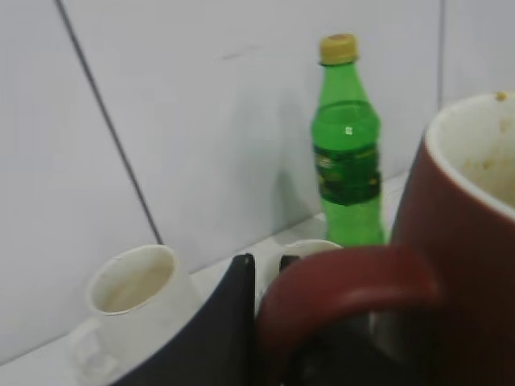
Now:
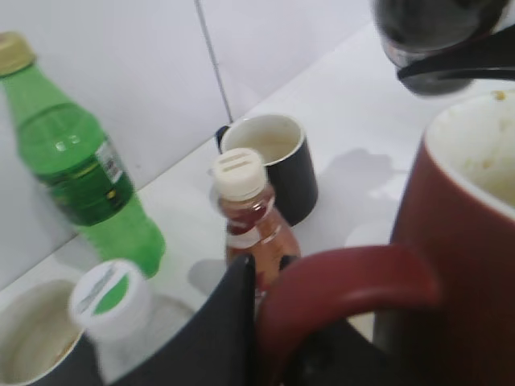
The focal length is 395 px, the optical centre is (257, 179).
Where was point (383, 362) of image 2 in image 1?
on the gripper
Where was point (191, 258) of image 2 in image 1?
hidden
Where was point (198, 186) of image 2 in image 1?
hidden
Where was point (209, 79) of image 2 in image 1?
[430, 111]
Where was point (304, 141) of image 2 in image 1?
out of view
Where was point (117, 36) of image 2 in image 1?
[371, 61]
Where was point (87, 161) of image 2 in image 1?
[367, 146]
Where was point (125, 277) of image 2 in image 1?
hidden
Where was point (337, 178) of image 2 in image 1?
out of view
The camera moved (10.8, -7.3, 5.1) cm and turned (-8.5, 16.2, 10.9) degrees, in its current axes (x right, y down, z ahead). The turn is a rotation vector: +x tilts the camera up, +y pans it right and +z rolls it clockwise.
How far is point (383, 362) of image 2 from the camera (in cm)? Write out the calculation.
In image 1: it moves with the camera, so can't triangulate
Estimated depth ≈ 6.8 cm
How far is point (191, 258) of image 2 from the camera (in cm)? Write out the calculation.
In image 1: hidden, so can't triangulate
Estimated depth ≈ 39.4 cm
